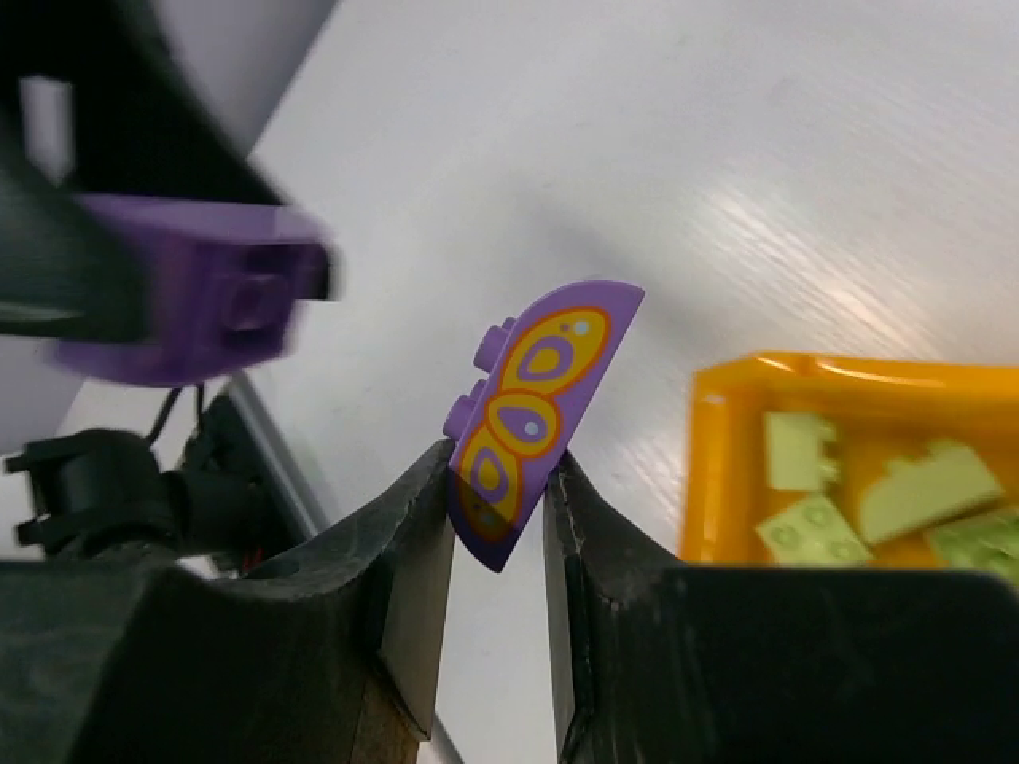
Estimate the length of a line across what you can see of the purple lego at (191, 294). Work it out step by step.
Real size: about 3.6 cm
Edge pixels: (185, 384), (198, 203)
Size in pixels = sqrt((198 - 185)^2 + (384 - 203)^2) = 181 px
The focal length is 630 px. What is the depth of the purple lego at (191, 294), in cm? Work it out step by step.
Depth = focal length * real size / size in pixels = 630 * 3.6 / 181 = 12.5 cm
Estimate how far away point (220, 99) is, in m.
0.547
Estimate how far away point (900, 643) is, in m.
0.031
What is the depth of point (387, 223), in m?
0.446
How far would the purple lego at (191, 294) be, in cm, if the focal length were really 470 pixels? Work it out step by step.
Depth = focal length * real size / size in pixels = 470 * 3.6 / 181 = 9.3 cm
